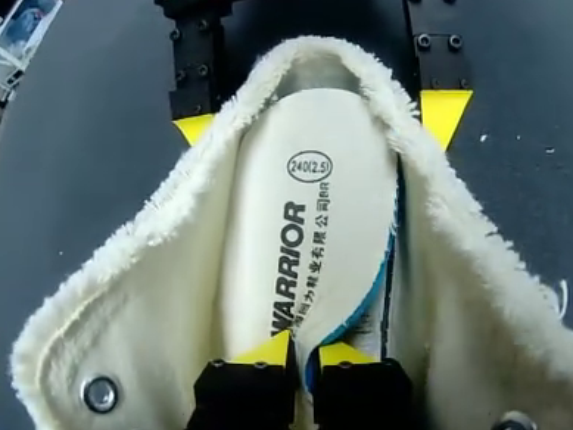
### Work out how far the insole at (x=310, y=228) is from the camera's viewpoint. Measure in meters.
0.099 m

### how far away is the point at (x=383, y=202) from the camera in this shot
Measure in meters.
0.094 m

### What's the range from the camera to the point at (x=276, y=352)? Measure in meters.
0.085 m

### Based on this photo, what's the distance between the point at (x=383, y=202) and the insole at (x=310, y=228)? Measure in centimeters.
2.5 cm

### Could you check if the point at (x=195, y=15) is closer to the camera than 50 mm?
no

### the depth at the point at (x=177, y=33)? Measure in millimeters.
114 mm

